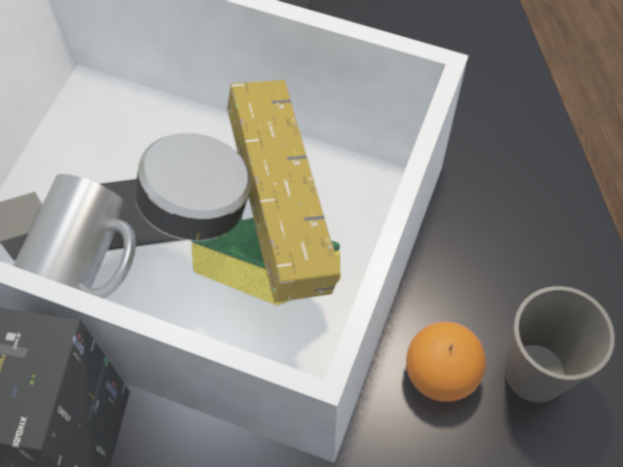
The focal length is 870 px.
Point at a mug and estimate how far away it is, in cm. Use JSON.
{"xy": [77, 235], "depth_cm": 71.7}
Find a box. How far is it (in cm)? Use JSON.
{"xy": [282, 192], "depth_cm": 64.8}
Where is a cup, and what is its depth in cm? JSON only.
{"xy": [557, 342], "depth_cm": 73.2}
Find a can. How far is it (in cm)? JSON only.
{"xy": [192, 186], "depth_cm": 63.4}
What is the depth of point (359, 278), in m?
0.78
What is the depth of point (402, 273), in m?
0.78
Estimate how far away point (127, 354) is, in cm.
64.9
